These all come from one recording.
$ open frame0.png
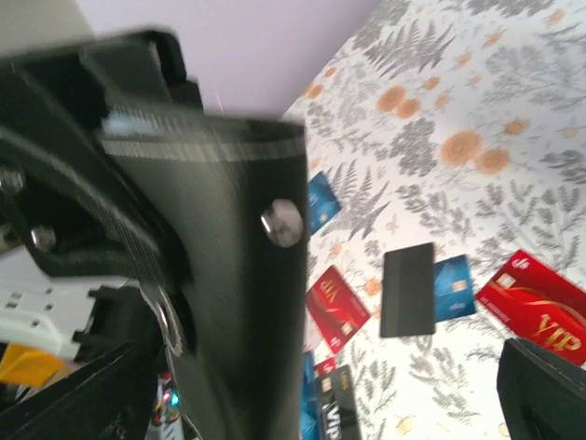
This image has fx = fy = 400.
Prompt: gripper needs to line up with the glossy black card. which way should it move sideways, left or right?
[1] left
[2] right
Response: 2

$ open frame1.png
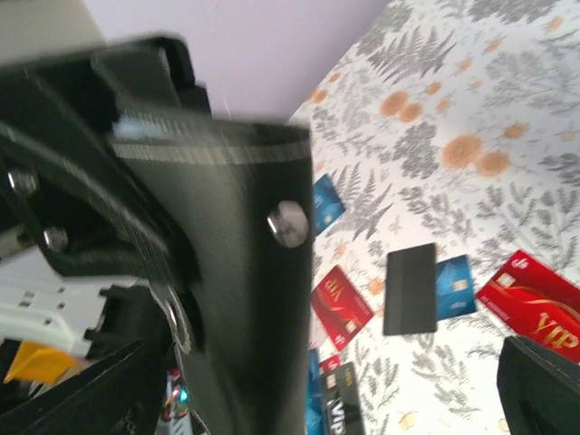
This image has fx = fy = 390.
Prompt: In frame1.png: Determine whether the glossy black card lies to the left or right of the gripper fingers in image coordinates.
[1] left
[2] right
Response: 2

